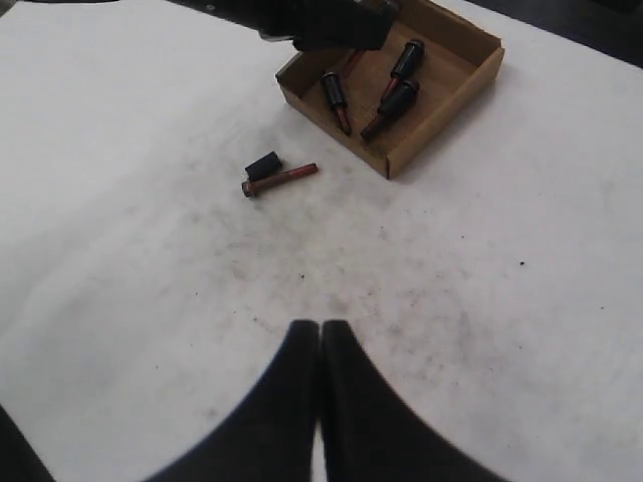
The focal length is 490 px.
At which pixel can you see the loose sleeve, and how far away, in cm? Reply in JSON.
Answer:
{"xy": [262, 164], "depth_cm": 47.0}

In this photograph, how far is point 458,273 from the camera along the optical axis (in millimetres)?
405

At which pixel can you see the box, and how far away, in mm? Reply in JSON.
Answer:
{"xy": [448, 105], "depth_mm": 425}

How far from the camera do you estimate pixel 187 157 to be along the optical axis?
20.11 inches

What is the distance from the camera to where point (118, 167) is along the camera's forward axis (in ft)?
1.72

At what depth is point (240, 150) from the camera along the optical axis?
0.50m

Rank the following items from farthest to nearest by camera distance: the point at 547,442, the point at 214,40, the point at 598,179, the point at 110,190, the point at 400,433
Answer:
the point at 214,40
the point at 110,190
the point at 598,179
the point at 547,442
the point at 400,433

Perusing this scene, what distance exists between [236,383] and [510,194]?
28.1 centimetres

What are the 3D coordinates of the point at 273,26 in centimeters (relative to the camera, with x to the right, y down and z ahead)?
(-3.5, -13.6, 35.0)

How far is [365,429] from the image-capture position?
2.85 inches

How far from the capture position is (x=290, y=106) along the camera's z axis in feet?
1.67

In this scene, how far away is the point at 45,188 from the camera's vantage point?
53.3 cm

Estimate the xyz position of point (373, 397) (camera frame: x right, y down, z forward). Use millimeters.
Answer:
(8, 30, 82)

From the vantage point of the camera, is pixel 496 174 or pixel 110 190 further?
pixel 110 190

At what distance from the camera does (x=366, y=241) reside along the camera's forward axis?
43.3 centimetres

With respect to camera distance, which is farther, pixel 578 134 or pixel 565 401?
pixel 578 134

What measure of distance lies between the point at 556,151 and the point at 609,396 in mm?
201

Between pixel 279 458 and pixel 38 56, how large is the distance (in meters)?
0.70

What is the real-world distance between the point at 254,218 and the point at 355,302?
0.13 m
